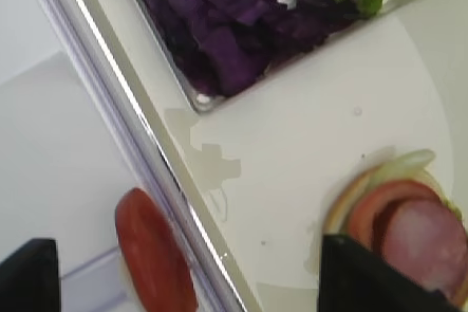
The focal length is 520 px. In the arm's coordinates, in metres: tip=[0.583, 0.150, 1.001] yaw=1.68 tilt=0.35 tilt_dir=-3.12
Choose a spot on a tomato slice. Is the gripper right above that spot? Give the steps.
Tomato slice: pixel (153, 255)
Spot straight below the gripper: (174, 189)
Offset right in the image ≈ -0.013 m
Offset up in the image ≈ -0.032 m
Image right, in the arm's axes = (cos(yaw), sin(yaw)) = (cos(1.68), sin(1.68)) = (-0.109, 0.994)
Image up, in the arm's axes = (-sin(yaw), cos(yaw)) = (-0.994, -0.109)
Move = offset right × image right + offset up × image up = -0.013 × (-0.109, 0.994) + (-0.032) × (-0.994, -0.109) = (0.033, -0.009) m
Goal = tip + move = (0.583, 0.150) + (0.033, -0.009) = (0.616, 0.141) m
Distance to move = √(0.033² + (-0.009)²) = 0.034 m
Lined up (within 0.02 m)? 0.034 ≥ 0.02, so no
